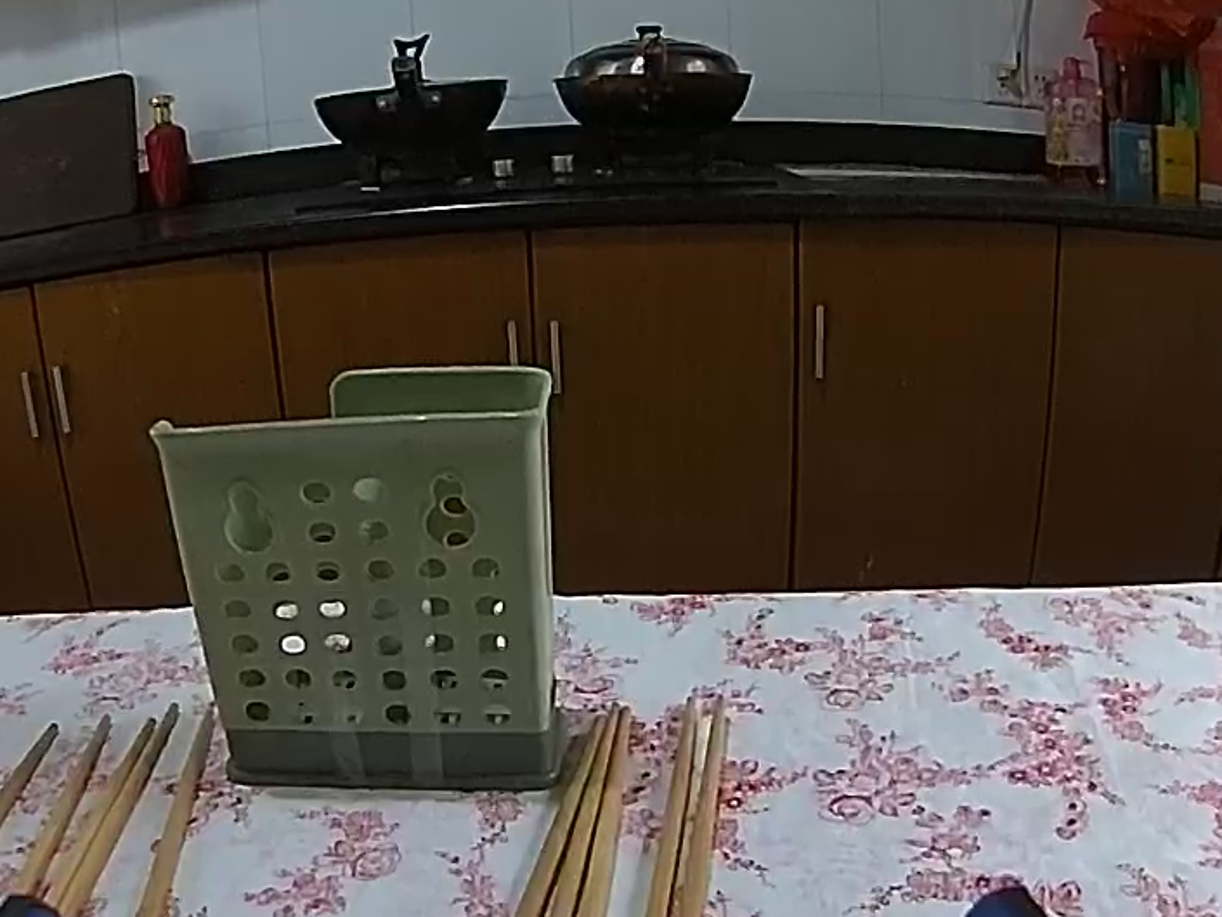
Q: Does the pale green perforated utensil holder at column 366, row 555 measure under 240 millimetres across? (Y/N)
A: Y
Q: Would the pale green perforated utensil holder at column 366, row 555 need to be nudged right or left to be horizontally centred in the image?
A: Right
